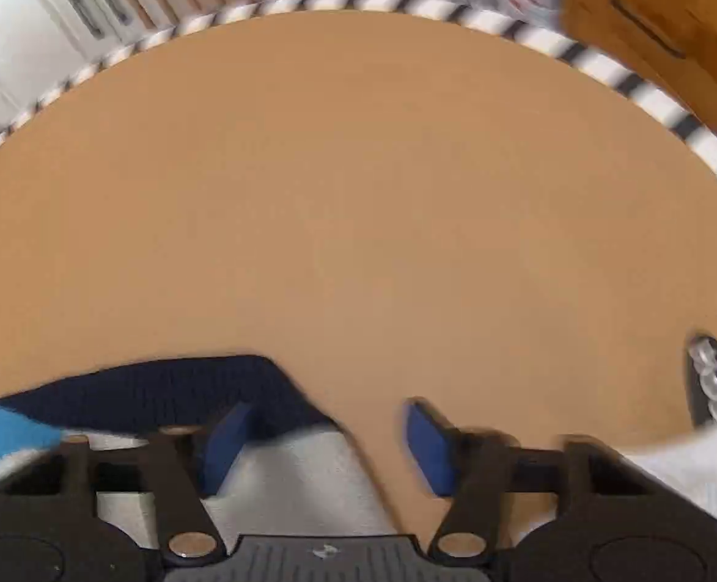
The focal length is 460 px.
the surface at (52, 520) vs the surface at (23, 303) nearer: The surface at (52, 520).
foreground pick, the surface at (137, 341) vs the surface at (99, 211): The surface at (137, 341).
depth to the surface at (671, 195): 18.4 centimeters.
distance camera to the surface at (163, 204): 24.6 centimeters.
